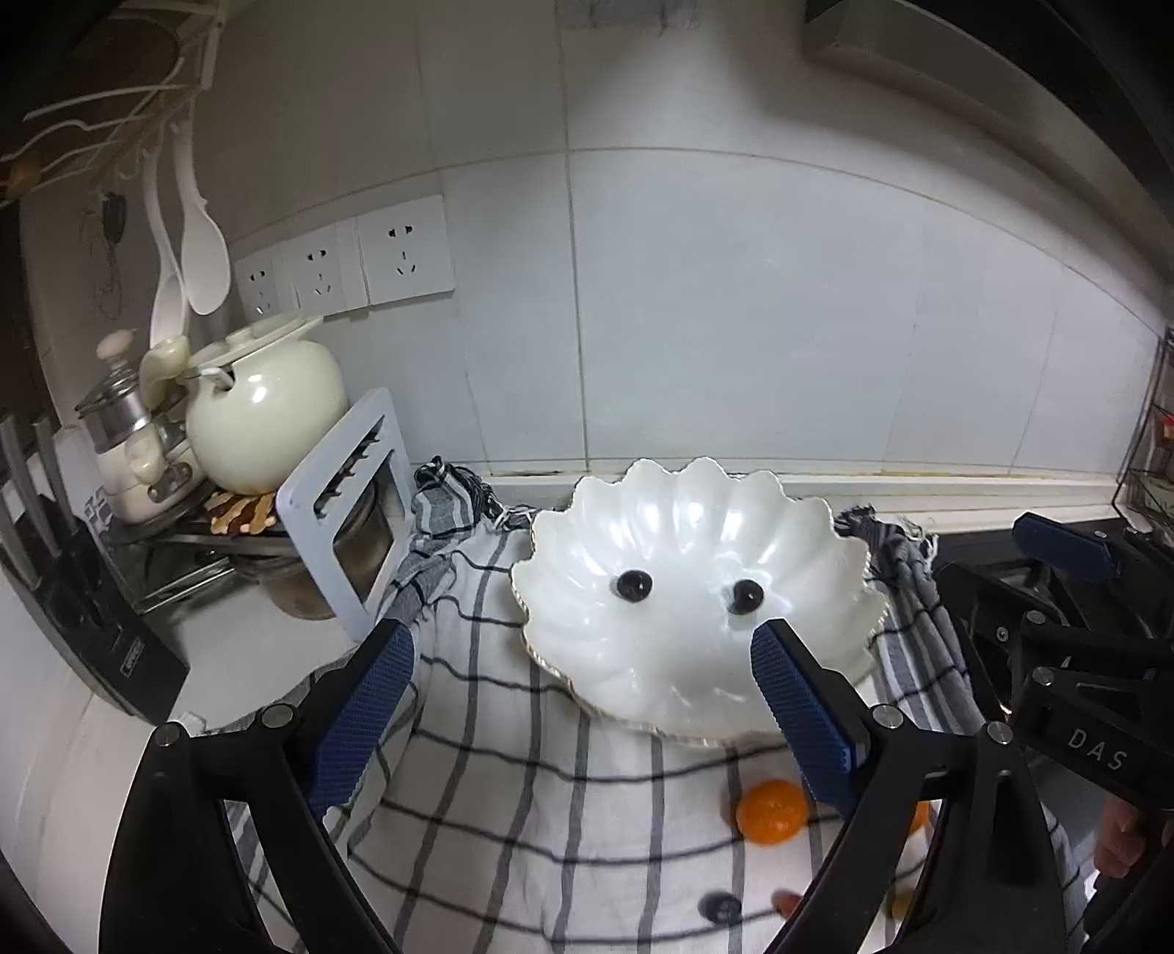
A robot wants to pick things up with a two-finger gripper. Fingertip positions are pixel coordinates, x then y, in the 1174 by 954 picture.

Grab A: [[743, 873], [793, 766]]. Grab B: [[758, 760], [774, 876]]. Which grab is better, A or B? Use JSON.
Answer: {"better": "A", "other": "blocked"}

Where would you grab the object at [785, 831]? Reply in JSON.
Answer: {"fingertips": [[710, 852], [819, 784]]}

